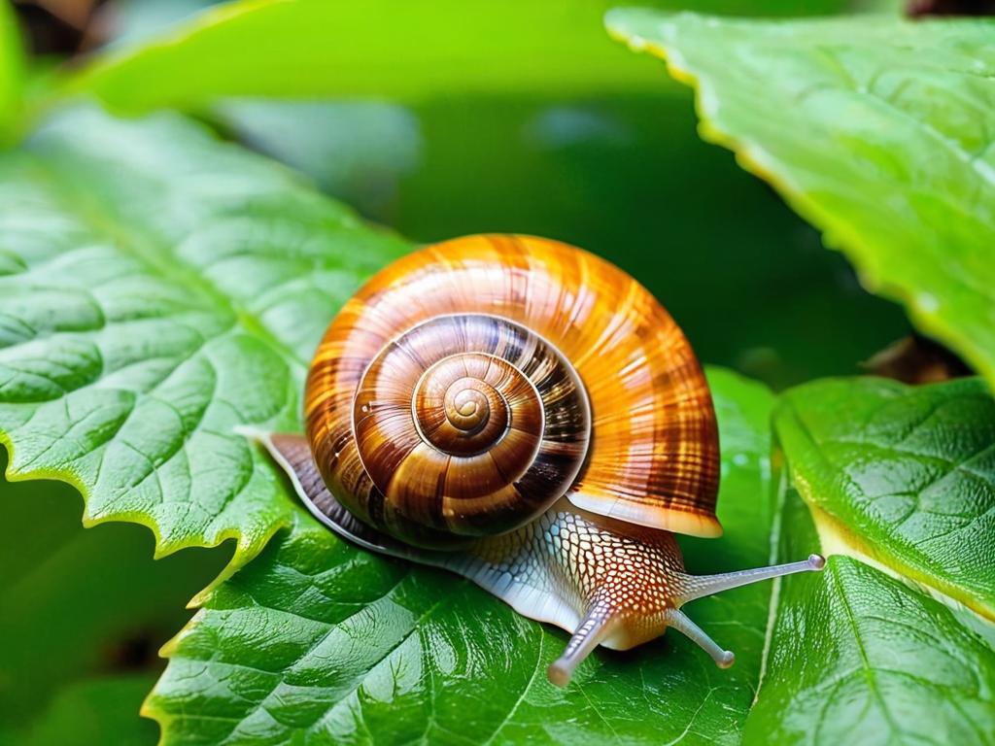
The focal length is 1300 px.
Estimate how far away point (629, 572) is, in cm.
10.5
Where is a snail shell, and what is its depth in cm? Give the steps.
Position in the image: (522, 439)
Edge pixels: (338, 316), (752, 582)
Size in the image = √((752 - 338)² + (582 - 316)²) = 492 px
Actual size ≈ 4.0 cm
Distance from the camera = focal length × actual size / size in the image = 1300 × 4.0 / 492 = 10.6 cm
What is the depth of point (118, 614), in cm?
11.8
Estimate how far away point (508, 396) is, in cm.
10.5
